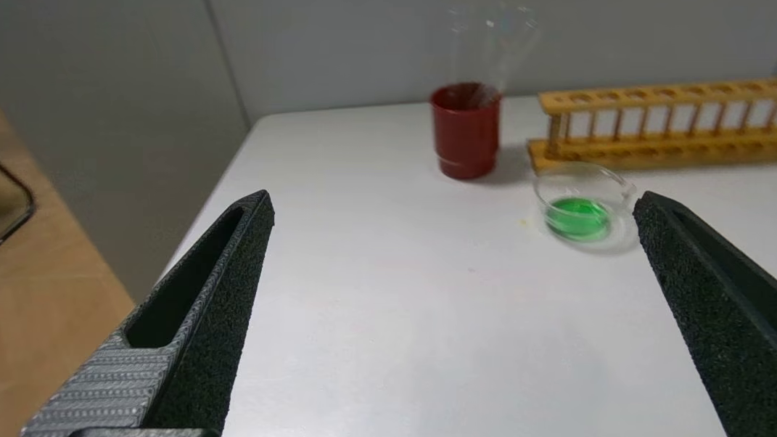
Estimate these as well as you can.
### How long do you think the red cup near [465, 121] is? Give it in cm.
11.1 cm.

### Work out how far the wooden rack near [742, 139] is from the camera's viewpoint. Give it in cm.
51.9 cm.

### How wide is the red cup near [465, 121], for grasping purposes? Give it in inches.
2.8 in.

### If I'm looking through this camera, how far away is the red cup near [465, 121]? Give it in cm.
49.6 cm.

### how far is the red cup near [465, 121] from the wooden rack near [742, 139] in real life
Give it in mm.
314 mm.

